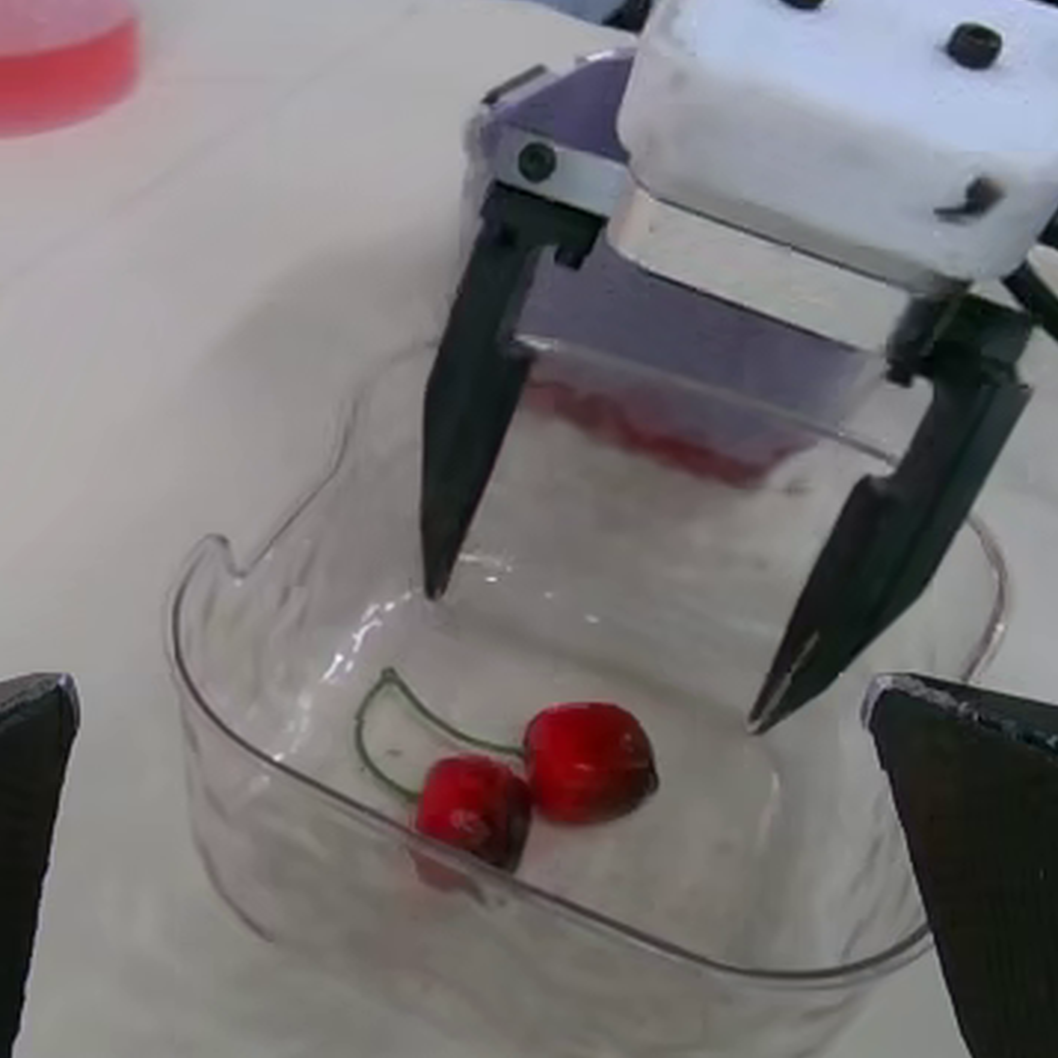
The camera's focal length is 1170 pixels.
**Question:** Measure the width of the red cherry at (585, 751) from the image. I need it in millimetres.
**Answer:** 29 millimetres

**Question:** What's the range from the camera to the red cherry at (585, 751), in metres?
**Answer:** 0.27 metres

